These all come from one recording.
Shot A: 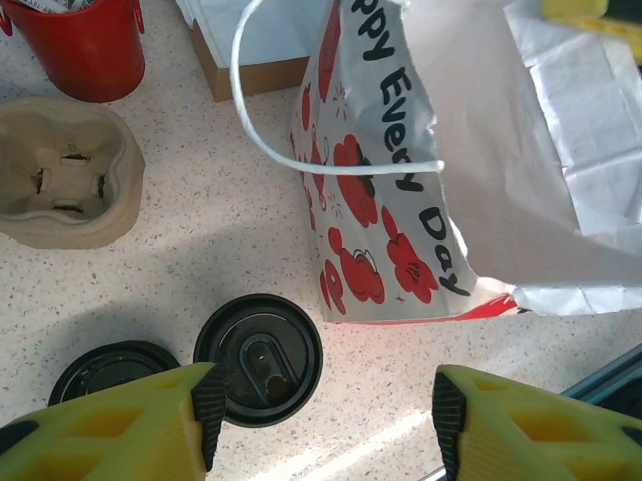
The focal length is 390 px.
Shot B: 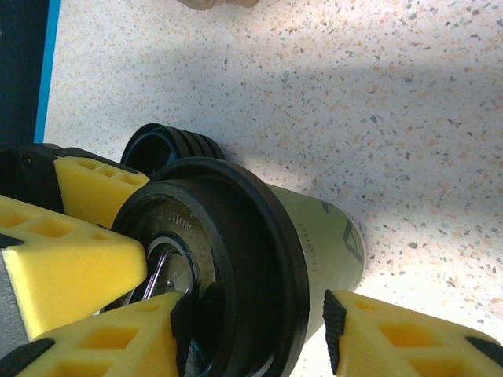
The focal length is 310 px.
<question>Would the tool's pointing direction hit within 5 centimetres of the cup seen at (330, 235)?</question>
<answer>yes</answer>
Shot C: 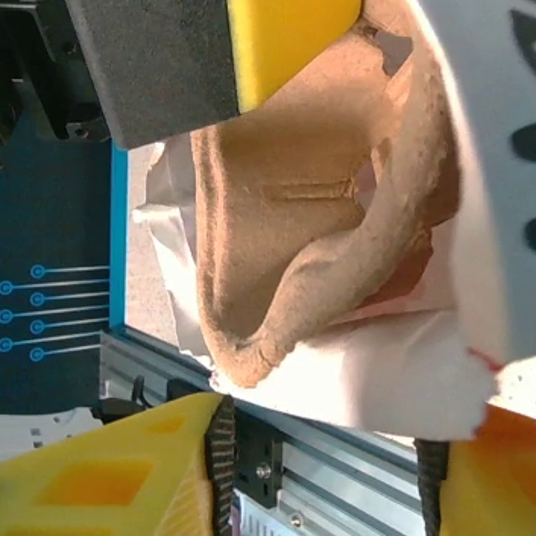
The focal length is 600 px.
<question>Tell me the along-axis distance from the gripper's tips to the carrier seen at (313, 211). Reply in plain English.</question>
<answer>About 6.5 centimetres.</answer>
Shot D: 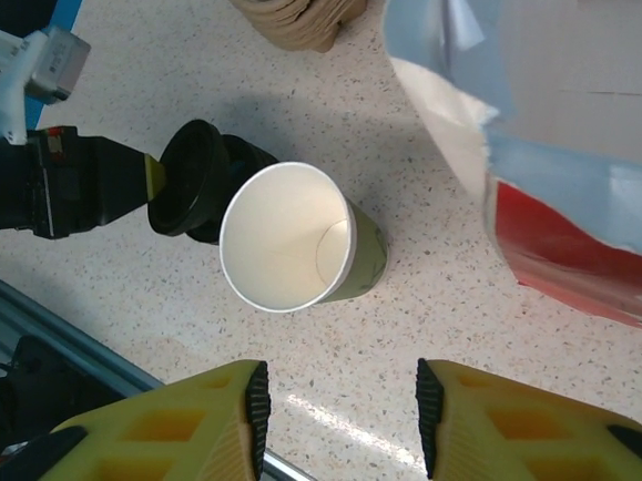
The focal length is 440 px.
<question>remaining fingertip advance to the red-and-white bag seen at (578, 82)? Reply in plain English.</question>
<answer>Around 24.2 centimetres to go.</answer>
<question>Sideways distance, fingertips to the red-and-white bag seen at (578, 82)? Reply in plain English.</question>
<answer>16.6 centimetres to the right.</answer>
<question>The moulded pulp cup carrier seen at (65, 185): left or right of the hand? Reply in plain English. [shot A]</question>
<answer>I'd say left.</answer>
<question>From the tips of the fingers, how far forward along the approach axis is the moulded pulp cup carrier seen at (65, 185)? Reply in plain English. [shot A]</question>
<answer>23.2 centimetres along the approach axis.</answer>
